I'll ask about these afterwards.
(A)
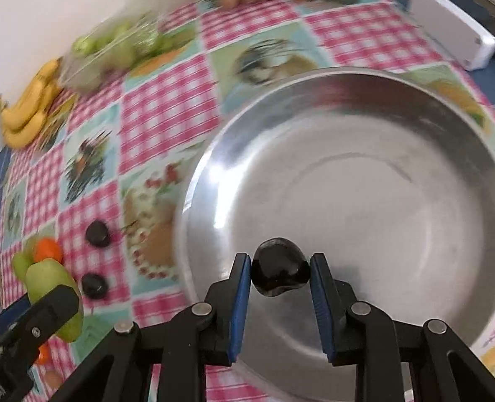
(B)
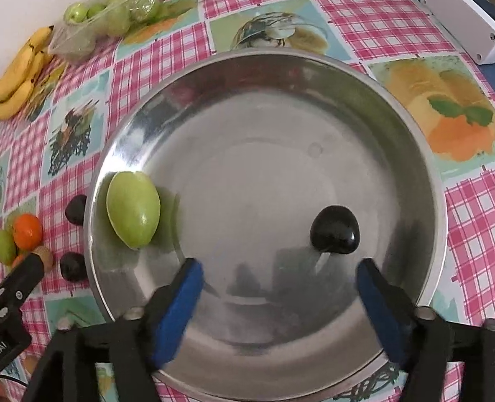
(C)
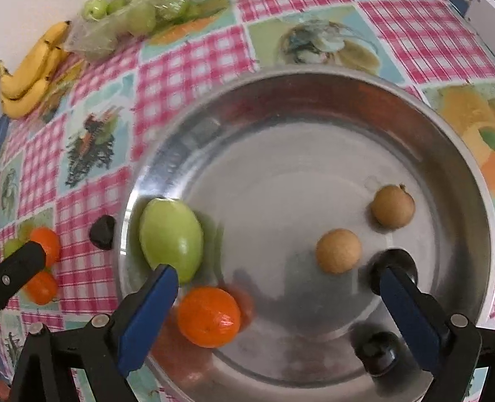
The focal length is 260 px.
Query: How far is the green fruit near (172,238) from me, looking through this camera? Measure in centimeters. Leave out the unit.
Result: 14.1
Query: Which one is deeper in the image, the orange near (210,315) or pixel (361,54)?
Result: pixel (361,54)
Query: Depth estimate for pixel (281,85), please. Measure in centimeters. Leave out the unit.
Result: 15.5
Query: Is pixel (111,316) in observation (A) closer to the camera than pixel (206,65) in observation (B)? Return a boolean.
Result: false
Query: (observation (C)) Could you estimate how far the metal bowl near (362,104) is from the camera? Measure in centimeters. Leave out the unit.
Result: 14.5
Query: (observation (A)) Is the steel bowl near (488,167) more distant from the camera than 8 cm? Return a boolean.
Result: true
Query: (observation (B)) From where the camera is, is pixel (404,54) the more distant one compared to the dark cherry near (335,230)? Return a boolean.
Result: true
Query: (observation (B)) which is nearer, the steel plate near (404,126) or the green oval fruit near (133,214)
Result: steel plate
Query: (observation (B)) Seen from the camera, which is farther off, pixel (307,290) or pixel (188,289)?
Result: pixel (307,290)
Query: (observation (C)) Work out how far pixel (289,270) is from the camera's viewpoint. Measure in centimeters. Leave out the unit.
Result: 15.1
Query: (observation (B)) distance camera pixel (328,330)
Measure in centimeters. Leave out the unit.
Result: 13.6
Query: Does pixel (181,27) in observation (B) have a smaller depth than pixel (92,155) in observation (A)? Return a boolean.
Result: true
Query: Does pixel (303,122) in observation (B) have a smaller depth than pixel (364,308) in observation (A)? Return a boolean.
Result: false
